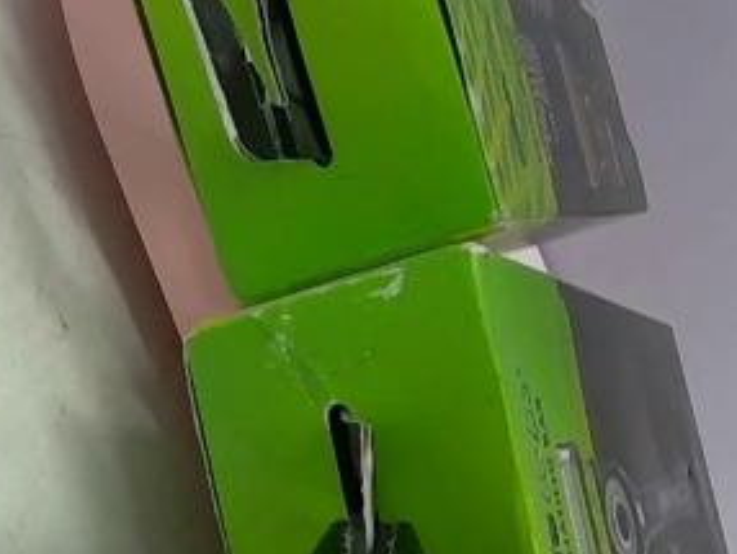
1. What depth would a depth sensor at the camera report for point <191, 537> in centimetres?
20.5
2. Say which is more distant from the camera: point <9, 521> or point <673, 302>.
point <673, 302>
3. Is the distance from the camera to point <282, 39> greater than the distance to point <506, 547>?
yes
